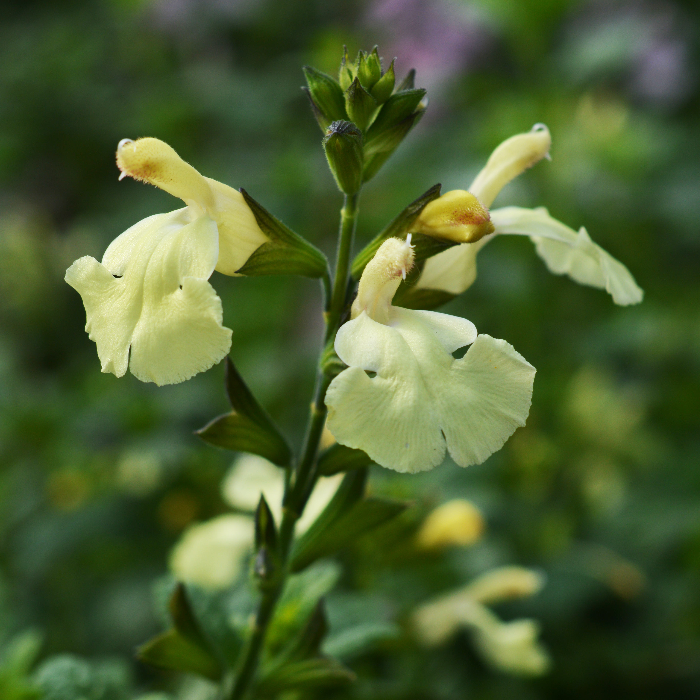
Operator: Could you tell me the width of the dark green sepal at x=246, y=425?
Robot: 6mm.
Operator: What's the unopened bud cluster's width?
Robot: 10mm.
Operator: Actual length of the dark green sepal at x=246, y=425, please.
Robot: 11mm.
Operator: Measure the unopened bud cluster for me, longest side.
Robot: 14mm.
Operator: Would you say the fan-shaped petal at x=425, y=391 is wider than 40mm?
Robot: No.
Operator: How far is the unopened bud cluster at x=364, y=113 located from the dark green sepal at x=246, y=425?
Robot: 31mm.
